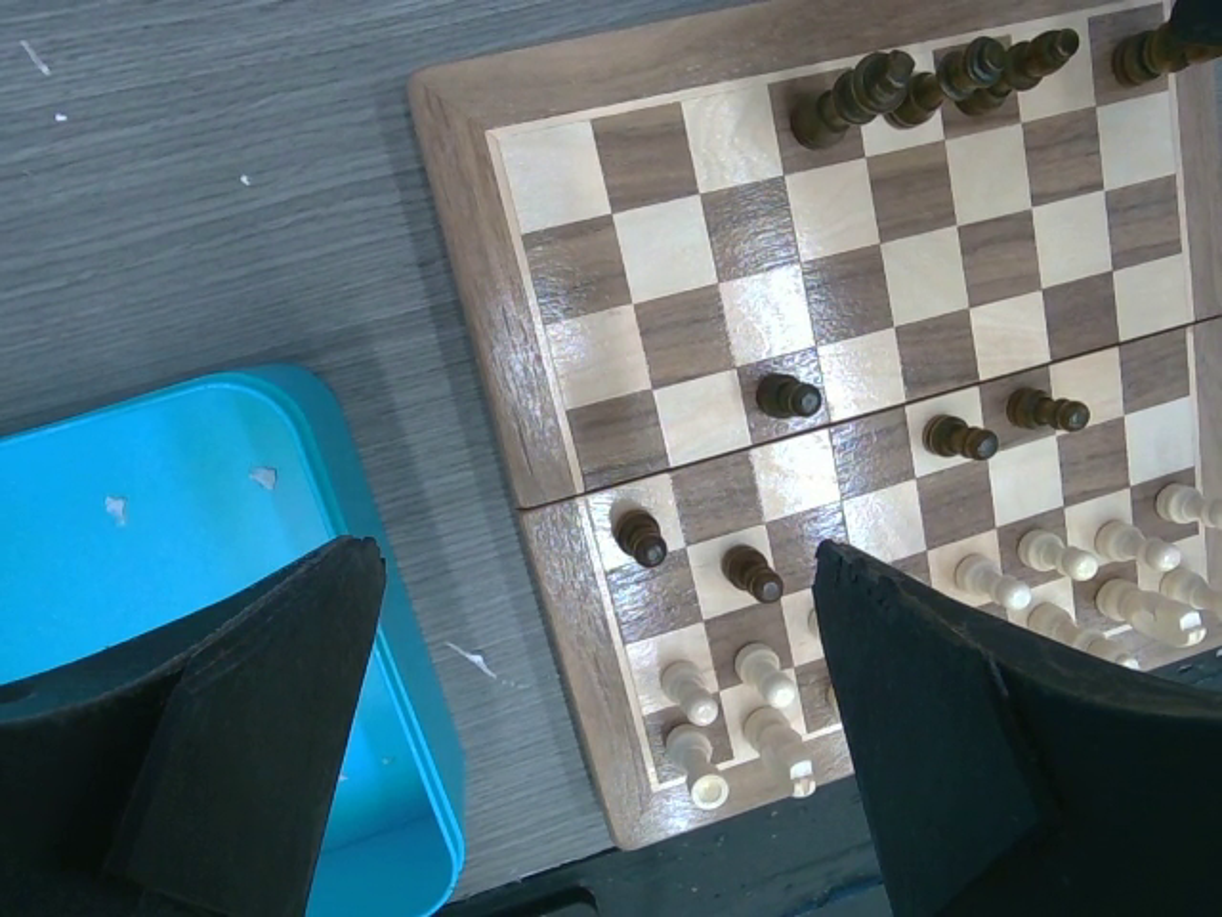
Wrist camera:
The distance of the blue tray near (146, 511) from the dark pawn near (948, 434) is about 11.2 in.
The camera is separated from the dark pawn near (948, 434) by 10.7 in.
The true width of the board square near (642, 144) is 1.2 in.
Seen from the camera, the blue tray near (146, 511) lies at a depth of 10.1 in.
